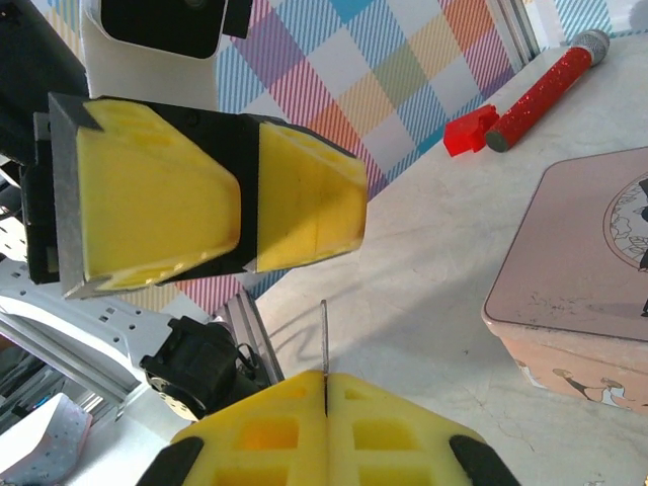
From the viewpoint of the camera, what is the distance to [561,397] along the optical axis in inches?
11.50

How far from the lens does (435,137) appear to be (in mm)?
796

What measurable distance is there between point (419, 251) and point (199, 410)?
32.0 centimetres

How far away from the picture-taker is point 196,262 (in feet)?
0.29

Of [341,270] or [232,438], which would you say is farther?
[341,270]

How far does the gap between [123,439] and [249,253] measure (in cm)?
62.6

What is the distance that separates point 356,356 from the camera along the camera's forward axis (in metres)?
0.45

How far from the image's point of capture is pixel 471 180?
564 millimetres

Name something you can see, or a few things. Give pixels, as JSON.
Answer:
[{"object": "key", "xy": [324, 339]}]

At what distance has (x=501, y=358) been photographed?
34.2 centimetres

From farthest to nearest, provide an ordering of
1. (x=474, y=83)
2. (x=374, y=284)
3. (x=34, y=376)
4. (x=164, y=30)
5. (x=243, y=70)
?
(x=34, y=376) > (x=474, y=83) > (x=243, y=70) > (x=374, y=284) > (x=164, y=30)

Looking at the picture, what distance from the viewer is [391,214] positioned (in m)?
0.63

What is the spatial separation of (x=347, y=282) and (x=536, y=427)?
313mm

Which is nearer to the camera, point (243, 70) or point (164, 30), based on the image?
point (164, 30)

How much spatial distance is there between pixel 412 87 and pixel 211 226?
0.75 meters

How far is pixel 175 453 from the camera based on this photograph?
6.0 cm

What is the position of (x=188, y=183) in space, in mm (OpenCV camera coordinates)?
(-28, -13, 85)

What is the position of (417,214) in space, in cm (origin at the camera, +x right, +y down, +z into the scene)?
(14.5, -4.5, 58.5)
